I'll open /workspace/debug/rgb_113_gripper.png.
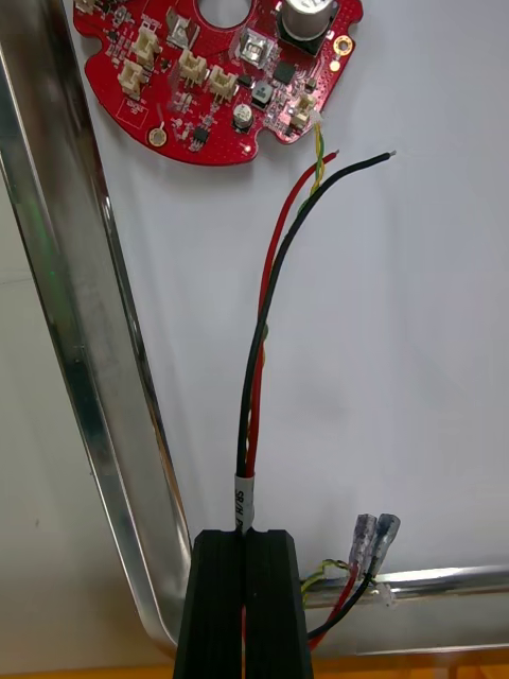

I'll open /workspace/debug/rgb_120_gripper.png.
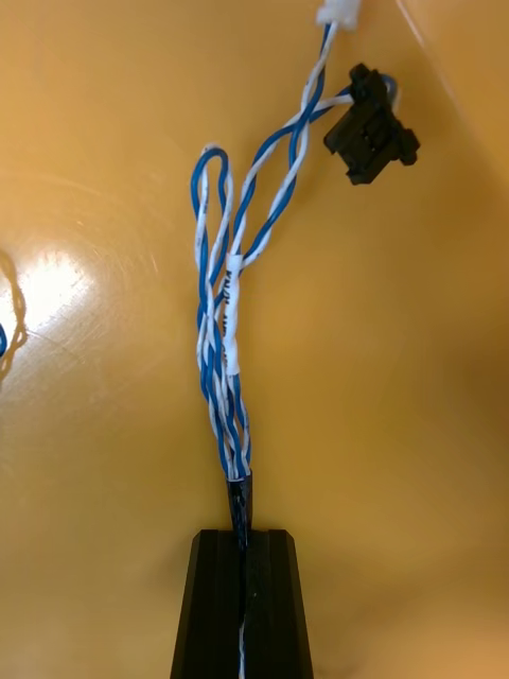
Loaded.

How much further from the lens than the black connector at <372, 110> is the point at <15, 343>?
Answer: It's 2.7 centimeters deeper.
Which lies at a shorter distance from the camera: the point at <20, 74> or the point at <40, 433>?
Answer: the point at <20, 74>
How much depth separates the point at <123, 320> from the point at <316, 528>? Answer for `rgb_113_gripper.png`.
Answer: Looks like 2.9 centimeters.
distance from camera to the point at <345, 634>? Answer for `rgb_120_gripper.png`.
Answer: Its depth is about 10.8 centimeters.
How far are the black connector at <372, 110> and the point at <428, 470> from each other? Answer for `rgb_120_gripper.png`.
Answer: Around 7.4 centimeters.
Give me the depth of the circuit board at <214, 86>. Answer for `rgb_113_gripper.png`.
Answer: I'd say 13.5 centimeters.
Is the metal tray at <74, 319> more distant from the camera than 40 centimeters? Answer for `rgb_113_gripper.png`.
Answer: No
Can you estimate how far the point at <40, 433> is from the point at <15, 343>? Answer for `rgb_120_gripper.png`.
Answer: roughly 2.1 centimeters
